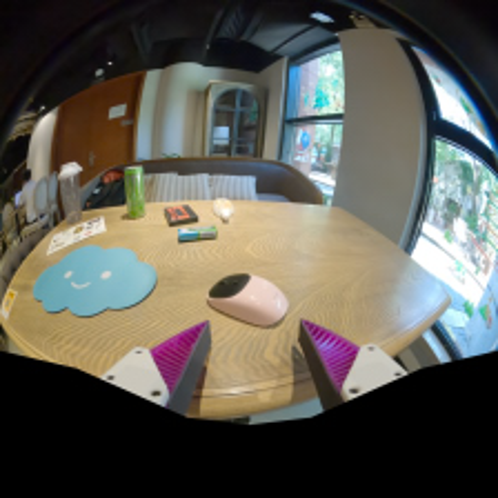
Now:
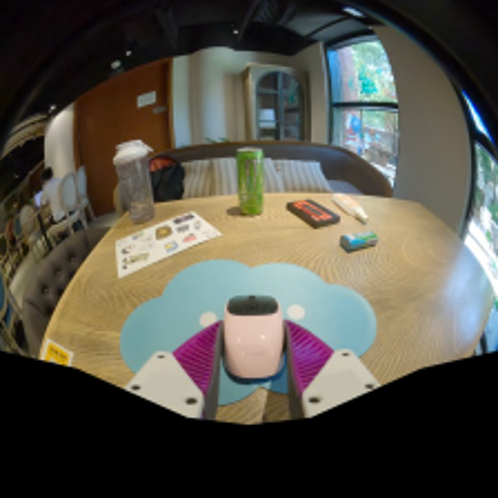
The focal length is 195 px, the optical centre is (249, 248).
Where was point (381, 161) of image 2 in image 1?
[325, 174]
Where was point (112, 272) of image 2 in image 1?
[44, 252]
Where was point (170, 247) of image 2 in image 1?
[75, 238]
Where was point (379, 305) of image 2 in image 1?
[167, 281]
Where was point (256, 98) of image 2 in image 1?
[213, 116]
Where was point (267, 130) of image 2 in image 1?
[220, 146]
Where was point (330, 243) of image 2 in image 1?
[171, 236]
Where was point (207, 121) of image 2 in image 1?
[167, 136]
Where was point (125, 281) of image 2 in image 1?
[48, 257]
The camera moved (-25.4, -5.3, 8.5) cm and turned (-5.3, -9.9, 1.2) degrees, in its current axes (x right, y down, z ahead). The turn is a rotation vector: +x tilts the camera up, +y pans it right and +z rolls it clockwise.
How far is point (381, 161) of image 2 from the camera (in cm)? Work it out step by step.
In image 1: (325, 174)
Lens distortion: too large to triangulate
Depth ~ 136.2 cm
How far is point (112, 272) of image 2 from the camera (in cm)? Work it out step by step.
In image 1: (44, 252)
Lens distortion: too large to triangulate
Depth ~ 29.4 cm
